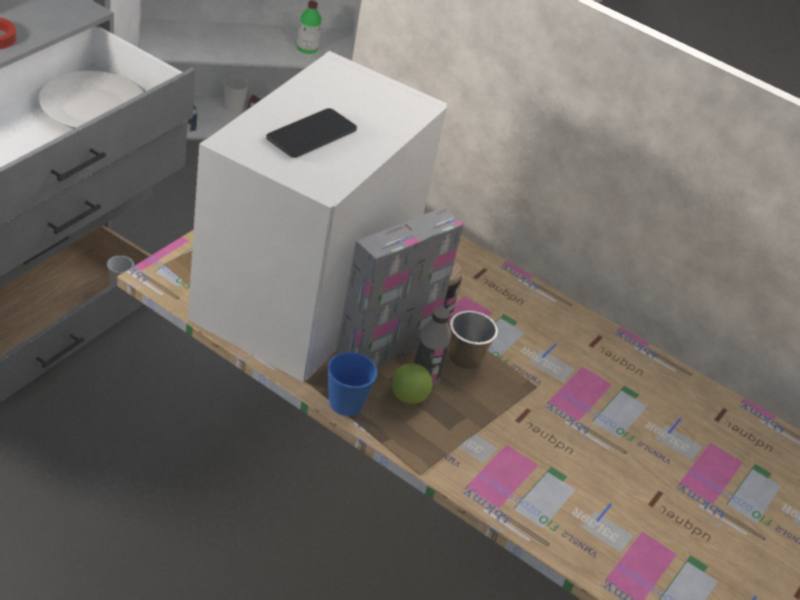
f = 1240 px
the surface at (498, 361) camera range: 2.36 m
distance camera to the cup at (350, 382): 2.22 m
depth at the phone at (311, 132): 2.11 m
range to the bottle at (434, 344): 2.21 m
